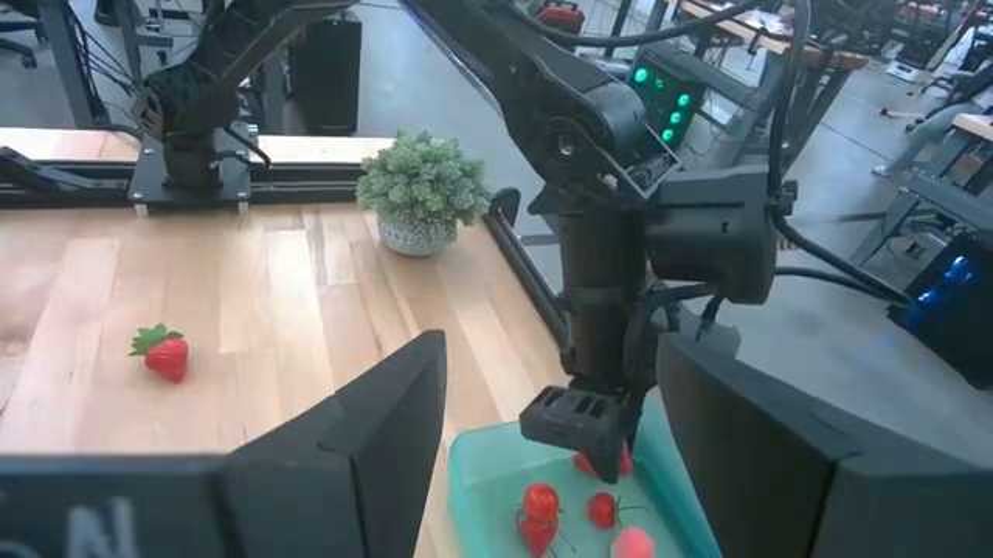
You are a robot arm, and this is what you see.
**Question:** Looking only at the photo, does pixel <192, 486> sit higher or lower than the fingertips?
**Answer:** Lower.

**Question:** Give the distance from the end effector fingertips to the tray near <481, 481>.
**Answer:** 342 mm.

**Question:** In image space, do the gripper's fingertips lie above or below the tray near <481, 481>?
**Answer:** Above.

